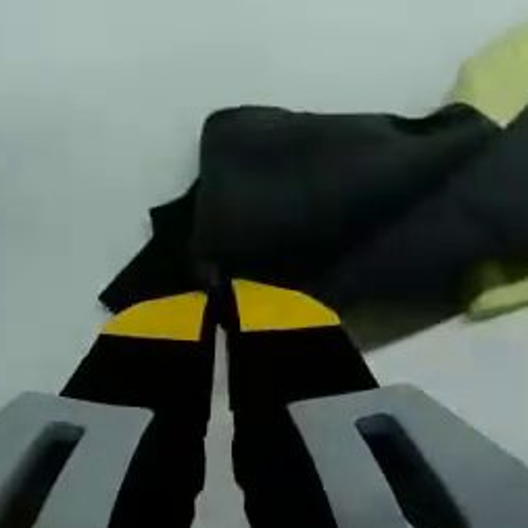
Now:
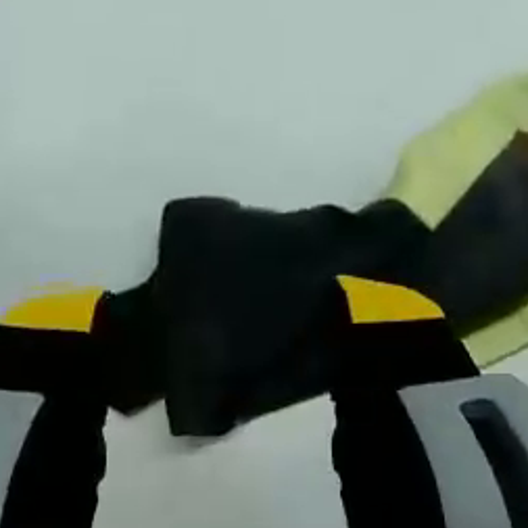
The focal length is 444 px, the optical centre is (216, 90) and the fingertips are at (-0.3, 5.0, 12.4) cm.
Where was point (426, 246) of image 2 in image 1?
[488, 154]
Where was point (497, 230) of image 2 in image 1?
out of view
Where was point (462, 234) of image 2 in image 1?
out of view
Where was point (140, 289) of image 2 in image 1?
[183, 199]
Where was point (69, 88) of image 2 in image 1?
[100, 2]
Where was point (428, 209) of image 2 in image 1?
[497, 112]
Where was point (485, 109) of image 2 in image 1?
out of view
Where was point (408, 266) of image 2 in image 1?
[473, 177]
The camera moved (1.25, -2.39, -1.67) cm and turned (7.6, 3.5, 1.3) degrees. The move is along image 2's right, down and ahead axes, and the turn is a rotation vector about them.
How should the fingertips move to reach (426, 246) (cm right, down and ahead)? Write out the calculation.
Match in image 1: (488, 154)
Lens distortion: too large to triangulate
Depth by eye ≈ 19.0 cm
Right of the camera ≈ 10.2 cm
Down from the camera ≈ 7.7 cm
Offset = (right, down, depth) - fingertips = (10.2, 7.7, 19.0) - (-0.3, 5.0, 12.4) = (10.5, 2.7, 6.6) cm
Between the fingers? no
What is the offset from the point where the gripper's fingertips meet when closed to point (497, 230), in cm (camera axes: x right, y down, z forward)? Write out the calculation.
Match in image 1: out of view, so can't triangulate
Depth by eye ≈ 18.5 cm
Right of the camera ≈ 14.3 cm
Down from the camera ≈ 7.2 cm
Offset = (right, down, depth) - fingertips = (14.3, 7.2, 18.5) - (-0.3, 5.0, 12.4) = (14.6, 2.2, 6.1) cm
Between the fingers? no
